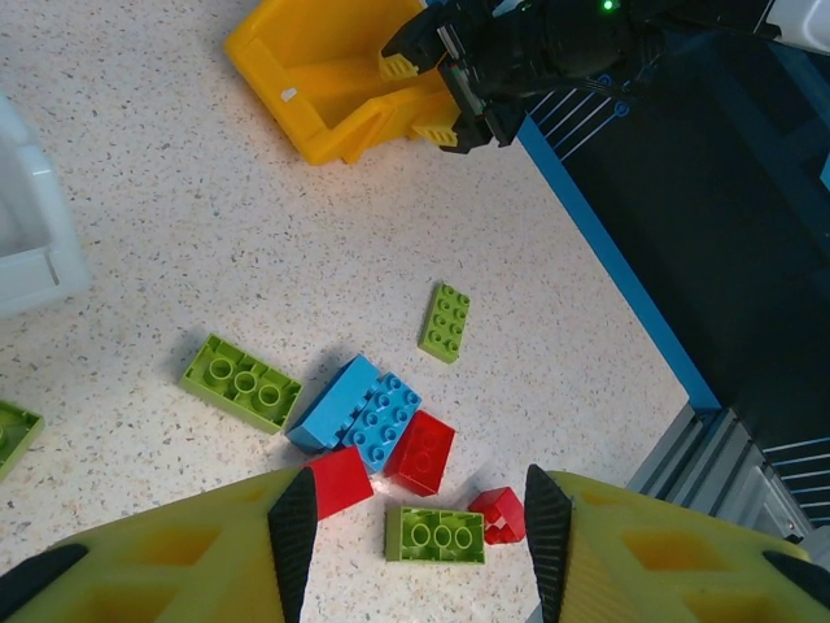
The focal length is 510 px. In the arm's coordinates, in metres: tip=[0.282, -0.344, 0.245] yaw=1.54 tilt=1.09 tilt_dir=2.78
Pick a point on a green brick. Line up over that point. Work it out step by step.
Green brick: at (435, 535)
Spot straight below the gripper: (192, 561)
Offset right in the image ≈ 0.137 m
Offset up in the image ≈ 0.020 m
Image right, in the arm's axes = (cos(yaw), sin(yaw)) = (cos(1.54), sin(1.54)) = (0.031, 1.000)
Image up, in the arm's axes = (-sin(yaw), cos(yaw)) = (-1.000, 0.031)
Move = offset right * image right + offset up * image up = 0.137 * (0.031, 1.000) + 0.020 * (-1.000, 0.031) = (-0.016, 0.138) m
Target = tip + move = (0.282, -0.344) + (-0.016, 0.138) = (0.266, -0.206) m
Length of the move = sqrt((-0.016)^2 + 0.138^2) = 0.139 m
Already lined up (within 0.02 m)? 0.139 >= 0.02, so no
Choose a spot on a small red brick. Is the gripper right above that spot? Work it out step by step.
Small red brick: at (499, 515)
Spot straight below the gripper: (192, 561)
Offset right in the image ≈ 0.185 m
Offset up in the image ≈ 0.035 m
Image right, in the arm's axes = (cos(yaw), sin(yaw)) = (cos(1.54), sin(1.54)) = (0.031, 1.000)
Image up, in the arm's axes = (-sin(yaw), cos(yaw)) = (-1.000, 0.031)
Move = offset right * image right + offset up * image up = 0.185 * (0.031, 1.000) + 0.035 * (-1.000, 0.031) = (-0.029, 0.186) m
Target = tip + move = (0.282, -0.344) + (-0.029, 0.186) = (0.253, -0.158) m
Length of the move = sqrt((-0.029)^2 + 0.186^2) = 0.188 m
Lined up (within 0.02 m)? 0.188 >= 0.02, so no
